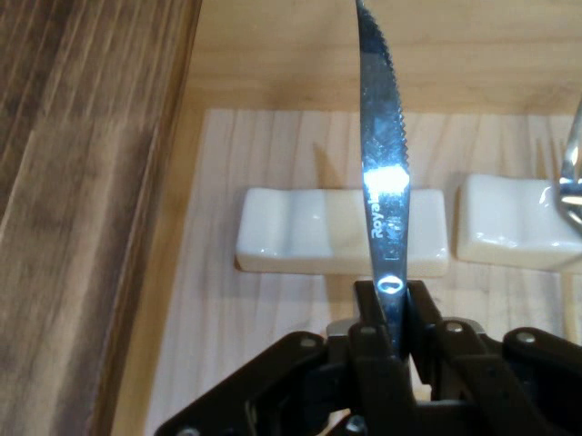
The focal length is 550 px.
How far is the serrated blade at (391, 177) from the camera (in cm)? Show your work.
True span: about 1.5 cm
Opposite edges: (362, 179), (409, 177)
Span in pixels = sqrt((409 - 362)^2 + (179 - 177)^2) = 47 px
Depth = focal length * true span / span in pixels = 550 * 1.5 / 47 = 17.6 cm
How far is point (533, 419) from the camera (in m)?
0.094
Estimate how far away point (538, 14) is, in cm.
24.5
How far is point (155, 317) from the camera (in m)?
0.290
